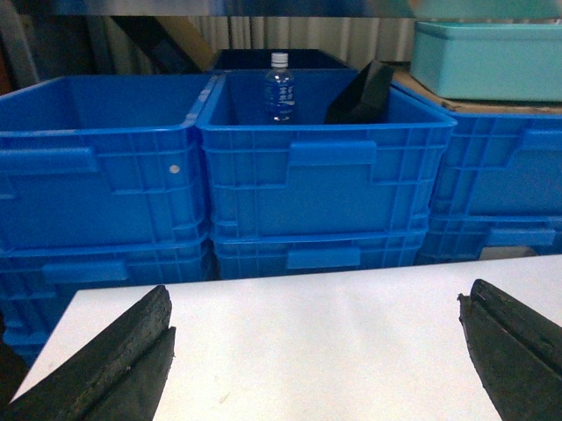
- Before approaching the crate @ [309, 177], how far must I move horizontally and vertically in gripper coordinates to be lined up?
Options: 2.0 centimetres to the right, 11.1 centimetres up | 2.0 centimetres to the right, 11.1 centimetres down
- 2.0 centimetres to the right, 11.1 centimetres down
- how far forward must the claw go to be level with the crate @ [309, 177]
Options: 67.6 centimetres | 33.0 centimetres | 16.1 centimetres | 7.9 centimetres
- 33.0 centimetres
